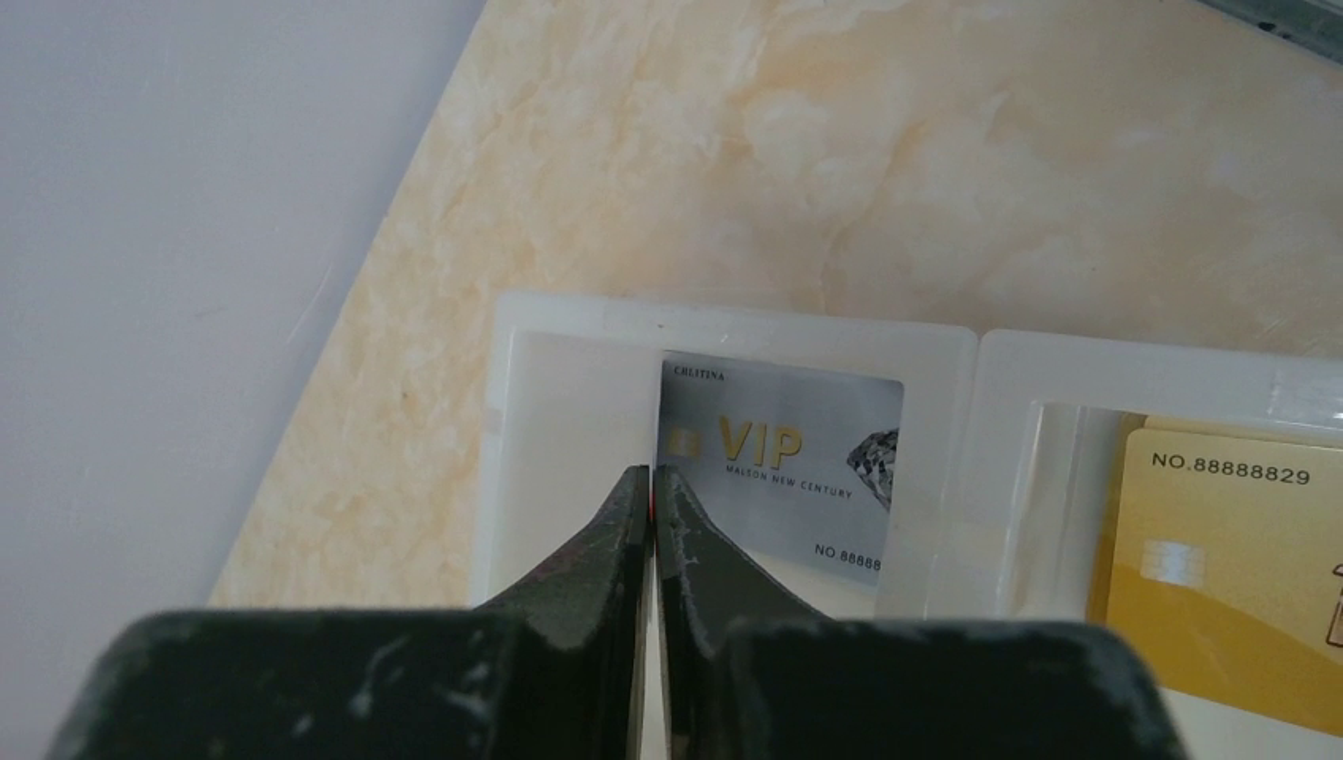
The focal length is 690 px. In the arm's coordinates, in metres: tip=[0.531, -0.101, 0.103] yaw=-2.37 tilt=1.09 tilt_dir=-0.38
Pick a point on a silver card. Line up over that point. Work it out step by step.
Silver card: at (792, 459)
Going straight down, the gripper lands at: (766, 470)
Error right in the picture ~ 0.007 m
Error up in the picture ~ 0.003 m
Picture right, in the arm's axes = (cos(yaw), sin(yaw)) = (cos(-2.37), sin(-2.37)) = (-0.717, -0.697)
Picture up, in the arm's axes = (-sin(yaw), cos(yaw)) = (0.697, -0.717)
Move = error right * picture right + error up * picture up = 0.007 * (-0.717, -0.697) + 0.003 * (0.697, -0.717) = (-0.003, -0.007) m
Target = tip + move = (0.531, -0.101) + (-0.003, -0.007) = (0.528, -0.108) m
Distance to move = sqrt((-0.003)**2 + (-0.007)**2) = 0.008 m
Lined up before the move (within 0.02 m)? 0.008 < 0.02, so yes
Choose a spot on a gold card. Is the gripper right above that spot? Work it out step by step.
Gold card: at (1236, 570)
Going straight down, the gripper lands at: (766, 470)
Error right in the picture ~ 0.100 m
Error up in the picture ~ -0.018 m
Picture right, in the arm's axes = (cos(yaw), sin(yaw)) = (cos(-2.37), sin(-2.37)) = (-0.717, -0.697)
Picture up, in the arm's axes = (-sin(yaw), cos(yaw)) = (0.697, -0.717)
Move = error right * picture right + error up * picture up = 0.100 * (-0.717, -0.697) + (-0.018) * (0.697, -0.717) = (-0.084, -0.057) m
Target = tip + move = (0.531, -0.101) + (-0.084, -0.057) = (0.447, -0.158) m
Distance to move = sqrt((-0.084)**2 + (-0.057)**2) = 0.102 m
Lined up (within 0.02 m)? 0.102 >= 0.02, so no
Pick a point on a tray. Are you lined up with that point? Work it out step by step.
Tray: at (951, 342)
Going straight down, the gripper lands at: (766, 470)
Error right in the picture ~ 0.062 m
Error up in the picture ~ 0.025 m
Picture right, in the arm's axes = (cos(yaw), sin(yaw)) = (cos(-2.37), sin(-2.37)) = (-0.717, -0.697)
Picture up, in the arm's axes = (-sin(yaw), cos(yaw)) = (0.697, -0.717)
Move = error right * picture right + error up * picture up = 0.062 * (-0.717, -0.697) + 0.025 * (0.697, -0.717) = (-0.027, -0.061) m
Target = tip + move = (0.531, -0.101) + (-0.027, -0.061) = (0.504, -0.162) m
Distance to move = sqrt((-0.027)**2 + (-0.061)**2) = 0.067 m
Lined up (within 0.02 m)? 0.067 >= 0.02, so no
